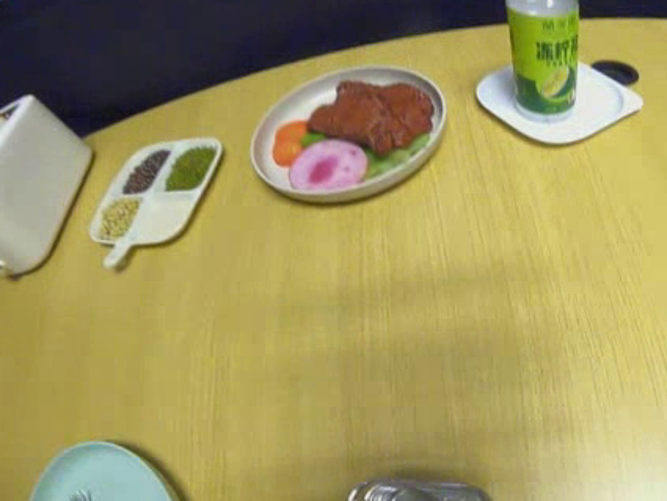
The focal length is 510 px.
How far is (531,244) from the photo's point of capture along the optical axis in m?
0.405

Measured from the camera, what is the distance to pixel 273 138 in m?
0.576

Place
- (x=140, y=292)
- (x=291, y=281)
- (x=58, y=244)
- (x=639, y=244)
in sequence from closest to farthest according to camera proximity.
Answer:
(x=639, y=244), (x=291, y=281), (x=140, y=292), (x=58, y=244)

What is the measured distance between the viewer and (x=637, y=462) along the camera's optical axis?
0.273 m

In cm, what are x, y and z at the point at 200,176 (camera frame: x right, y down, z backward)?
(-15.5, -10.2, -58.2)

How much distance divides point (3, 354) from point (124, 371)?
0.245 metres

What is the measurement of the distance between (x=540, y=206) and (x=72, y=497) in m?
0.534

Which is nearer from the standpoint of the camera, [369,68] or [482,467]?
[482,467]

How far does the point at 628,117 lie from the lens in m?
0.460

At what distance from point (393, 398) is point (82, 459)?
303 mm

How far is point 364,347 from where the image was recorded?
1.302ft

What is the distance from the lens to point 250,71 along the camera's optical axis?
2.495ft

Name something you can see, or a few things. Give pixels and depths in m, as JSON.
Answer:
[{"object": "wooden table", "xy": [611, 352], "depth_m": 0.327}]

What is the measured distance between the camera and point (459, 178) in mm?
473

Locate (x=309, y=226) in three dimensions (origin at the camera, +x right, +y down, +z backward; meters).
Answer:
(-0.023, -0.027, -0.495)

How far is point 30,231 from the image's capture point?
0.599 metres

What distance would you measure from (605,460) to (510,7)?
16.58 inches

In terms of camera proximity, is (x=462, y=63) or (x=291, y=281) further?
(x=462, y=63)
